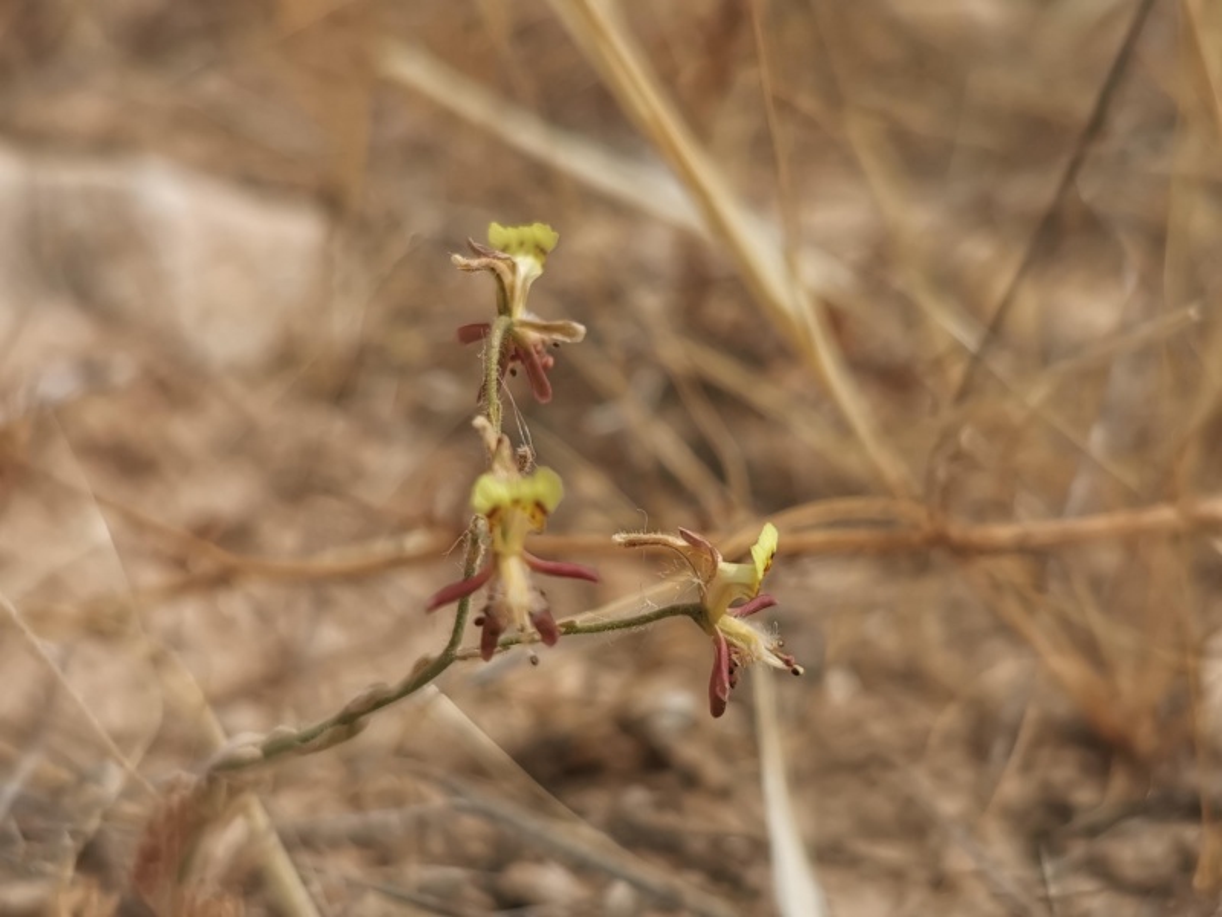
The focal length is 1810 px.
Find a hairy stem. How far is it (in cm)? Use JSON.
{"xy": [410, 685], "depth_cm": 11.4}
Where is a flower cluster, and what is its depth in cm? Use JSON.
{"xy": [541, 494], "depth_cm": 10.7}
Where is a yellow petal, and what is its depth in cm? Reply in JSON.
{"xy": [517, 491], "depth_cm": 10.7}
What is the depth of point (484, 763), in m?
0.17
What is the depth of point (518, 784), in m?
0.17
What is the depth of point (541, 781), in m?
0.17
